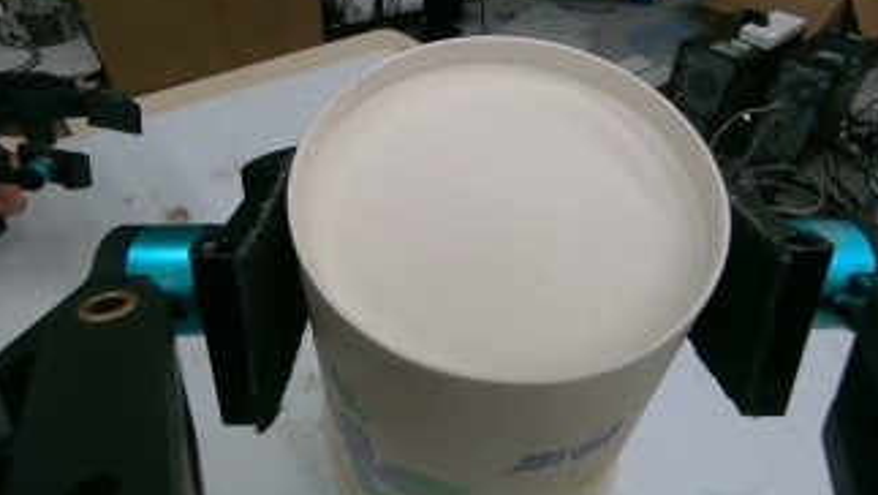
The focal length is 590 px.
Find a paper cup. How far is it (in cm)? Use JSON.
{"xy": [512, 213], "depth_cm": 8.6}
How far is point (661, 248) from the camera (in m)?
0.084
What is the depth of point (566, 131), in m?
0.097
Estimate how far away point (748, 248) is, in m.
0.084
